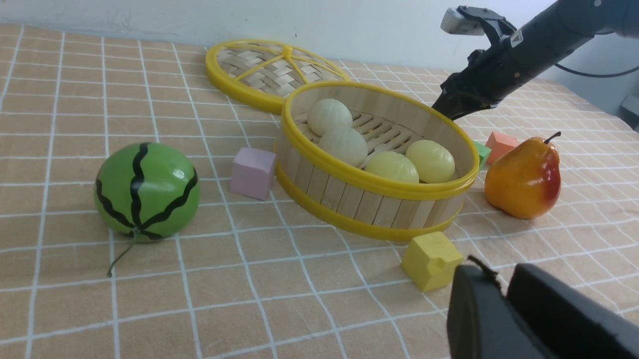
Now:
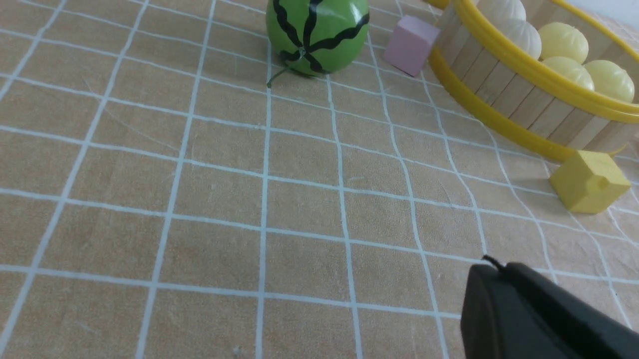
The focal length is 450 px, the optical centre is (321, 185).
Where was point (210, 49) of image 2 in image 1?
[46, 248]
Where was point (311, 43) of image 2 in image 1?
[142, 221]
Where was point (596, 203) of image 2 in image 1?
[442, 279]
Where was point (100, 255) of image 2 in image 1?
out of view
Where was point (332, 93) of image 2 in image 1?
[182, 251]
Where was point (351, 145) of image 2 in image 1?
[206, 306]
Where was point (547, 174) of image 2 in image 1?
[399, 260]
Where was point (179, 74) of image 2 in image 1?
[13, 291]
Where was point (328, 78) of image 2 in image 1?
[176, 234]
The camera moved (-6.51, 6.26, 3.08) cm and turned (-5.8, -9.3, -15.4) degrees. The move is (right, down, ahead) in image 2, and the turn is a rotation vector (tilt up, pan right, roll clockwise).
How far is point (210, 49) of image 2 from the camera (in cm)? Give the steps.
Match in image 1: (46, 248)
Lens distortion: small
With the camera's turn undone = (46, 248) rotated by (5.8, 9.3, 15.4) degrees = (137, 140)
Parallax in y = 140 - 49 = 91 px
Pixels from centre = 140 - 185 = -45 px
Depth = (focal length · move down - pixels from centre · move ahead) / parallax = (450 · 6.26 - (-45) · 3.08) / 91 = (2817 - (-138.6)) / 91 = 2955.6 / 91 = 32.5 cm
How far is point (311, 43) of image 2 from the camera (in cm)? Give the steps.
Match in image 1: (142, 221)
Lens distortion: small
With the camera's turn undone = (142, 221) rotated by (5.8, 9.3, 15.4) degrees = (224, 138)
Parallax in y = 138 - 43 = 95 px
Pixels from centre = 138 - 185 = -47 px
Depth = (focal length · move down - pixels from centre · move ahead) / parallax = (450 · 6.26 - (-47) · 3.08) / 95 = (2817 - (-144.76)) / 95 = 2961.76 / 95 = 31.2 cm
